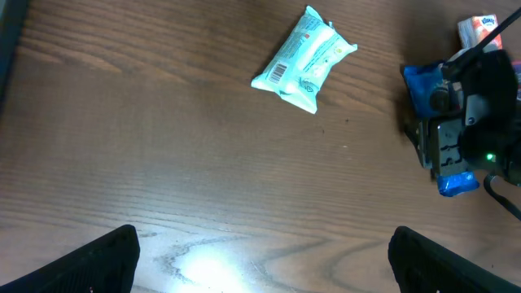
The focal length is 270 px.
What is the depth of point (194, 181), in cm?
31.9
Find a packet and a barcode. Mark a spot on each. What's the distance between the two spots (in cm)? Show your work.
Packet: at (313, 49), depth ~ 31.7 cm
Barcode: at (281, 67), depth ~ 31.1 cm
Gap in the image plane ~ 4.6 cm
Depth gap = 31.7 - 31.1 = 0.6 cm
Total distance = sqrt(gap in the image plane**2 + depth gap**2) = sqrt(4.6**2 + 0.6**2) = 4.6 cm
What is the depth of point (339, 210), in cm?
35.9
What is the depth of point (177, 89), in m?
0.316
